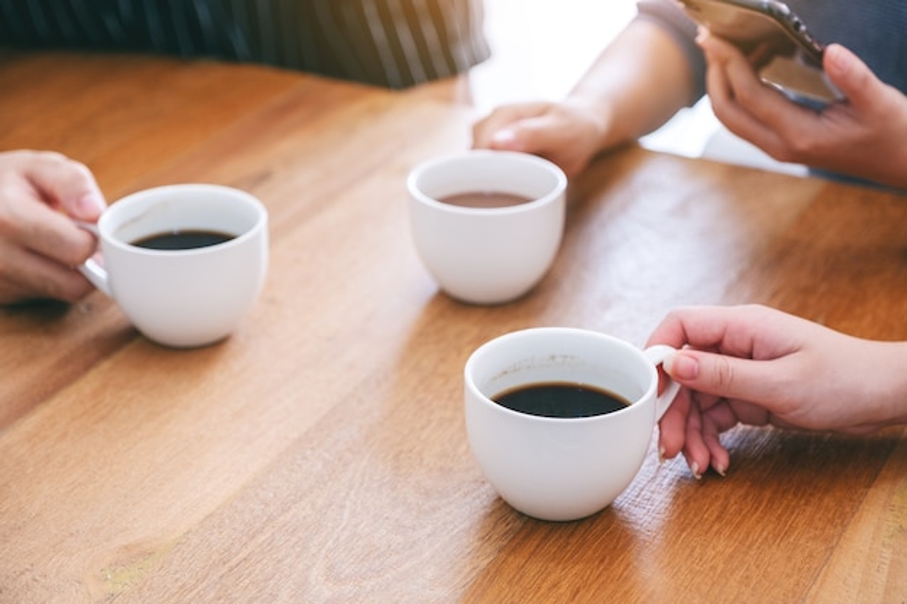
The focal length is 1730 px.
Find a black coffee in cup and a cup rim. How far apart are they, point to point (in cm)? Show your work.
Black coffee in cup: at (561, 400), depth ~ 78.4 cm
Cup rim: at (548, 419), depth ~ 73.6 cm
Gap in the image plane ~ 1.0 cm
Depth gap = 78.4 - 73.6 = 4.8 cm
Total distance = sqrt(gap in the image plane**2 + depth gap**2) = sqrt(1.0**2 + 4.8**2) = 4.9 cm
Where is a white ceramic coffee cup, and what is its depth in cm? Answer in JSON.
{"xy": [562, 443], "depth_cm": 74.1}
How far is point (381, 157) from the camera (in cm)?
112.1
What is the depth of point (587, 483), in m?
0.753
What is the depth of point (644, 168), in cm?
109.8
